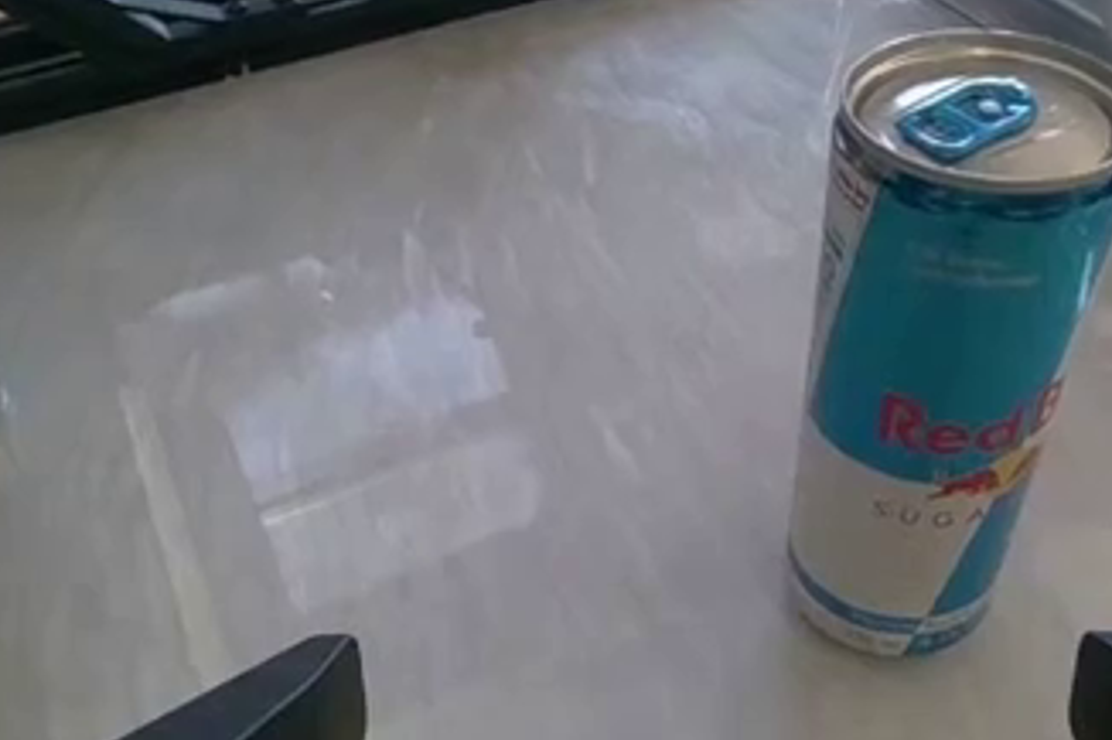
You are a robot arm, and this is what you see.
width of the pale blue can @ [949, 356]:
4.7 centimetres
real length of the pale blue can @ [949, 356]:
13.8 centimetres
